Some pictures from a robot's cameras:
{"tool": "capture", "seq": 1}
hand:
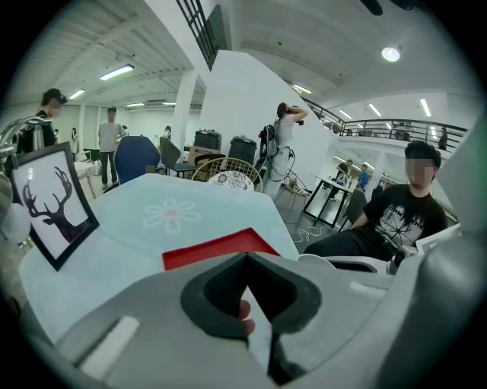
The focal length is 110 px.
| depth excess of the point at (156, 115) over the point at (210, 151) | 1.16 m |
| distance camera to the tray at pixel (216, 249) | 0.21 m |
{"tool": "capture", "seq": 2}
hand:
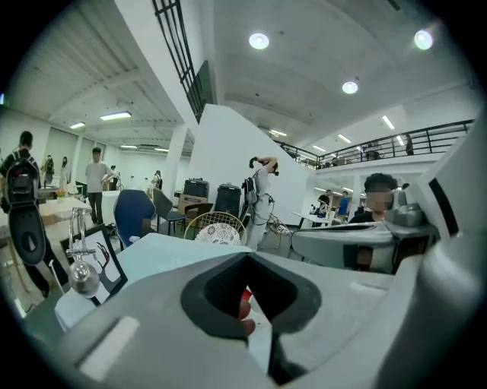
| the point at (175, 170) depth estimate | 2.36 m |
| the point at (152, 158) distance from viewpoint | 3.93 m |
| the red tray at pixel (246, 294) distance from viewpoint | 0.31 m |
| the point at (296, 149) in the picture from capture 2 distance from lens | 5.01 m |
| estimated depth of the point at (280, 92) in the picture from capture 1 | 2.29 m |
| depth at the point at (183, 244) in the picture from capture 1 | 0.20 m |
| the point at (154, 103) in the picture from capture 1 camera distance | 3.09 m |
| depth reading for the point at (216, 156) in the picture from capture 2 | 3.09 m |
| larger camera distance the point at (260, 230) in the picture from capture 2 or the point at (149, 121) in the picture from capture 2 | the point at (149, 121) in the picture from capture 2 |
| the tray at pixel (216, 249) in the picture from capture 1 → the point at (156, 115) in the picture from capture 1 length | 5.64 m |
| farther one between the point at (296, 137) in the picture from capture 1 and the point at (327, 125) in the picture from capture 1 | the point at (327, 125) in the picture from capture 1 |
